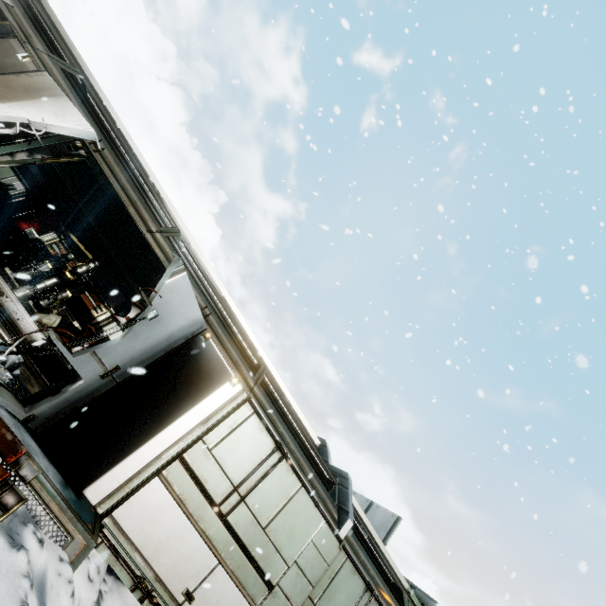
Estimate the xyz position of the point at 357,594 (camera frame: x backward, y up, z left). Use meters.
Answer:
(-6.07, -5.84, -1.09)

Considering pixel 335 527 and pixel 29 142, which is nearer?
pixel 29 142

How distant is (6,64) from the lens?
479 centimetres

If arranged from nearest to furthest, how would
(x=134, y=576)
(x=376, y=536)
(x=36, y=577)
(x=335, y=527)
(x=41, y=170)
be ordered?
(x=36, y=577)
(x=134, y=576)
(x=335, y=527)
(x=376, y=536)
(x=41, y=170)

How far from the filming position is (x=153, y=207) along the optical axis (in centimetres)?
711

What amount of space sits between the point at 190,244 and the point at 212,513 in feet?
21.5

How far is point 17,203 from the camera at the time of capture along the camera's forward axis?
11555mm

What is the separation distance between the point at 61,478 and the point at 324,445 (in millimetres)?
7035

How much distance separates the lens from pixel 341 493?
7.35m

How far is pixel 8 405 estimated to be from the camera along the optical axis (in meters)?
3.75

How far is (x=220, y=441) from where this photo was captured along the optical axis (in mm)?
5250

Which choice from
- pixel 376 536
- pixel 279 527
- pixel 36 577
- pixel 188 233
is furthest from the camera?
pixel 376 536

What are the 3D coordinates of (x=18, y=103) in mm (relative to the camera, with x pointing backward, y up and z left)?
(-4301, 2829, 4039)

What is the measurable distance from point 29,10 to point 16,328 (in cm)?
779

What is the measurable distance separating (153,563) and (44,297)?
9.08 metres

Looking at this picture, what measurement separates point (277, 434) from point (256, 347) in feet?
10.4

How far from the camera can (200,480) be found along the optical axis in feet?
16.4

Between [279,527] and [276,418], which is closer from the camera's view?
[279,527]

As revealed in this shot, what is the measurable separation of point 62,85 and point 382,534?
18431 millimetres

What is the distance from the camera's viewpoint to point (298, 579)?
5535 mm

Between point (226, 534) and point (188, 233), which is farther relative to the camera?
point (188, 233)

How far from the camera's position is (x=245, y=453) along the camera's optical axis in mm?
5438

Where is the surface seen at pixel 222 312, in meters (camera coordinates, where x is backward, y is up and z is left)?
(-7.36, -0.24, 1.97)
